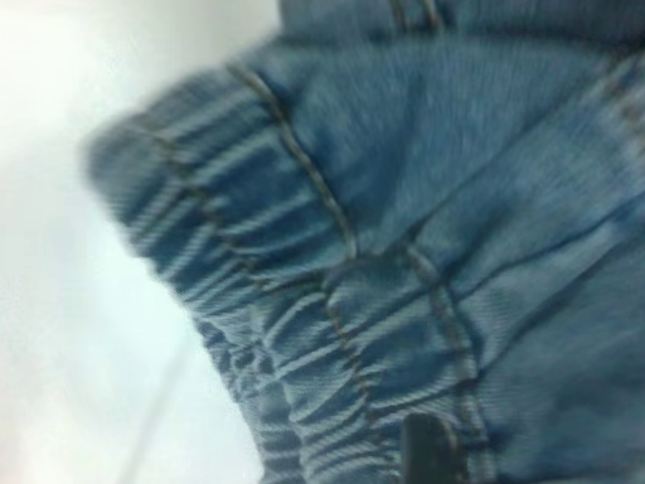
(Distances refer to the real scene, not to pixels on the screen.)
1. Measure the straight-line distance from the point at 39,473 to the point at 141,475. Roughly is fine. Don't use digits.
Five centimetres.
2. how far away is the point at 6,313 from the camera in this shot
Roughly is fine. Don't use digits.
Twenty-nine centimetres.
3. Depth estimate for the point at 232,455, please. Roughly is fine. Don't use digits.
Twenty-eight centimetres.
